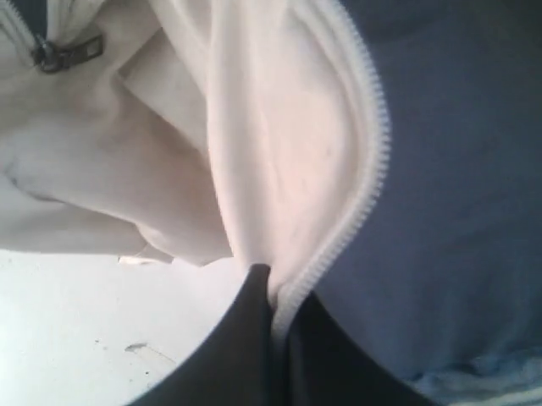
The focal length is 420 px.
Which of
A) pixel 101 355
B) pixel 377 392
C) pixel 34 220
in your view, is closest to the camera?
pixel 377 392

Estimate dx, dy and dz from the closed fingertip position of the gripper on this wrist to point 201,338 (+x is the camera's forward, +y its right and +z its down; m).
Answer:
(0.174, -0.049, 0.076)

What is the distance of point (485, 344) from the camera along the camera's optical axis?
9.10 inches

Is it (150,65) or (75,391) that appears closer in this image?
(150,65)

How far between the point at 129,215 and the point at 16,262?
0.611 ft

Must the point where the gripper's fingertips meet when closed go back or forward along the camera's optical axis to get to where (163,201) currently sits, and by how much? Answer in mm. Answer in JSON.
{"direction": "forward", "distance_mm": 78}

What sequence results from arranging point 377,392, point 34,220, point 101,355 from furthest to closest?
point 101,355 → point 34,220 → point 377,392

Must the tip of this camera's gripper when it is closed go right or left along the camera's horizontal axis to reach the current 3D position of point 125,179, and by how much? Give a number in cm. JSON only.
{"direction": "left", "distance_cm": 6.7}

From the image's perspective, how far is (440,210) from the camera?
0.21 metres

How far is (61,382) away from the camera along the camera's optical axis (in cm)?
31.3

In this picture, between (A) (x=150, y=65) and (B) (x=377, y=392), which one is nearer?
(B) (x=377, y=392)

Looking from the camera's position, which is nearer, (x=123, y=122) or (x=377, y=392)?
(x=377, y=392)

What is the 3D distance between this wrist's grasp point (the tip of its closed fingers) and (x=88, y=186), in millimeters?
105

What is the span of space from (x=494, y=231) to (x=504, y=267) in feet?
0.07

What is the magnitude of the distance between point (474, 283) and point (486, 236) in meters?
0.03

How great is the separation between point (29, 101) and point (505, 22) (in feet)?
0.69

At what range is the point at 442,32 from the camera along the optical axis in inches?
7.62

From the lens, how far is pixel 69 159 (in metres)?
0.18

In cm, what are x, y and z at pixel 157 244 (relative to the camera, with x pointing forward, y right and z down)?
(20.1, -5.4, 2.9)

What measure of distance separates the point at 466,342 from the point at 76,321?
262 millimetres

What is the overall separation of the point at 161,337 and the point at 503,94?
261 mm

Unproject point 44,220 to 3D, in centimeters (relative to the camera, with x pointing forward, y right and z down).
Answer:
(17.7, -9.5, 1.5)

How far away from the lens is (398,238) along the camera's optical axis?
0.22 meters

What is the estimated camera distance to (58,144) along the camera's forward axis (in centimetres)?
18.1

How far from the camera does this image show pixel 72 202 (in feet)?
0.59

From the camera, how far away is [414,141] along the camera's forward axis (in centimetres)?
20.7

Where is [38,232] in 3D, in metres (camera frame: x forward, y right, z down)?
(0.177, -0.097, 0.020)
